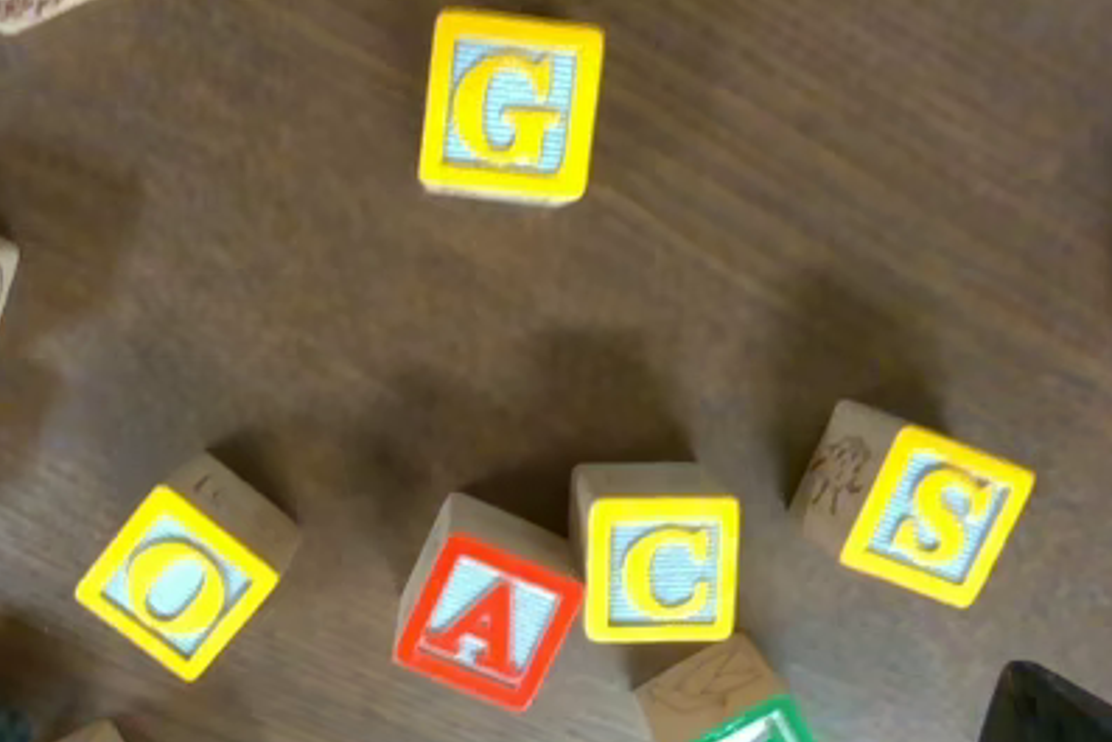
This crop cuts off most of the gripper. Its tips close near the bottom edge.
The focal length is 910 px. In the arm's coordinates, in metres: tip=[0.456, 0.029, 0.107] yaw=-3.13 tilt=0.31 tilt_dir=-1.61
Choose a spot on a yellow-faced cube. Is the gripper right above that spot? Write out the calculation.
Yellow-faced cube: at (516, 65)
Going straight down, the gripper lands at: (466, 518)
Gap right in the picture ≈ 0.008 m
Gap up in the picture ≈ 0.086 m
Picture right, in the arm's axes = (cos(yaw), sin(yaw)) = (cos(-3.13), sin(-3.13)) = (-1.000, -0.012)
Picture up, in the arm's axes = (-sin(yaw), cos(yaw)) = (0.012, -1.000)
Move = gap right × picture right + gap up × picture up = 0.008 × (-1.000, -0.012) + 0.086 × (0.012, -1.000) = (-0.007, -0.086) m
Goal = tip + move = (0.456, 0.029) + (-0.007, -0.086) = (0.449, -0.057) m
Distance to move = √((-0.007)² + (-0.086)²) = 0.086 m
Lined up (within 0.02 m)? 0.086 ≥ 0.02, so no
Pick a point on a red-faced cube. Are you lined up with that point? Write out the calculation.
Red-faced cube: at (491, 597)
Going straight down, the gripper lands at: (466, 518)
Gap right in the picture ≈ 0.005 m
Gap up in the picture ≈ -0.014 m
Picture right, in the arm's axes = (cos(yaw), sin(yaw)) = (cos(-3.13), sin(-3.13)) = (-1.000, -0.012)
Picture up, in the arm's axes = (-sin(yaw), cos(yaw)) = (0.012, -1.000)
Move = gap right × picture right + gap up × picture up = 0.005 × (-1.000, -0.012) + (-0.014) × (0.012, -1.000) = (-0.005, 0.014) m
Goal = tip + move = (0.456, 0.029) + (-0.005, 0.014) = (0.451, 0.043) m
Distance to move = √((-0.005)² + 0.014²) = 0.015 m
Lined up (within 0.02 m)? 0.015 < 0.02, so yes
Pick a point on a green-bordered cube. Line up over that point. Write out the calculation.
Green-bordered cube: at (735, 740)
Going straight down, the gripper lands at: (466, 518)
Gap right in the picture ≈ 0.055 m
Gap up in the picture ≈ -0.046 m
Picture right, in the arm's axes = (cos(yaw), sin(yaw)) = (cos(-3.13), sin(-3.13)) = (-1.000, -0.012)
Picture up, in the arm's axes = (-sin(yaw), cos(yaw)) = (0.012, -1.000)
Move = gap right × picture right + gap up × picture up = 0.055 × (-1.000, -0.012) + (-0.046) × (0.012, -1.000) = (-0.056, 0.045) m
Goal = tip + move = (0.456, 0.029) + (-0.056, 0.045) = (0.400, 0.074) m
Distance to move = √((-0.056)² + 0.045²) = 0.072 m
Lined up before moving (within 0.02 m)? 0.072 ≥ 0.02, so no
